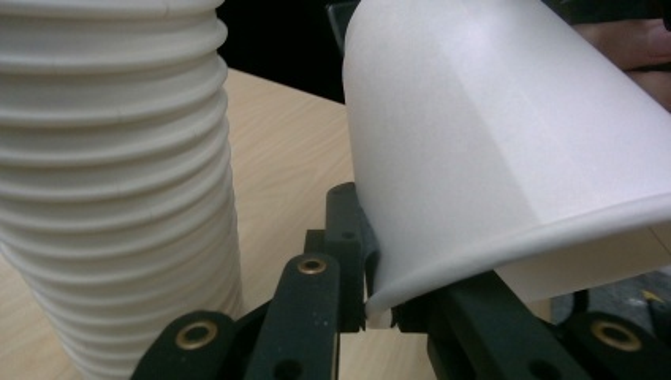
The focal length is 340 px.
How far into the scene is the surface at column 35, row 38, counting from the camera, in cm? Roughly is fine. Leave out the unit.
8
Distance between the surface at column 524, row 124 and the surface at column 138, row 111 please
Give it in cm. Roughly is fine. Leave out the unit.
9
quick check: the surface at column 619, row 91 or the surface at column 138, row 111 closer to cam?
surface at column 619, row 91
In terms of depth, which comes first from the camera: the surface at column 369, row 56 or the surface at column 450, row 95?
surface at column 450, row 95
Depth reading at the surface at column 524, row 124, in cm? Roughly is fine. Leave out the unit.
7
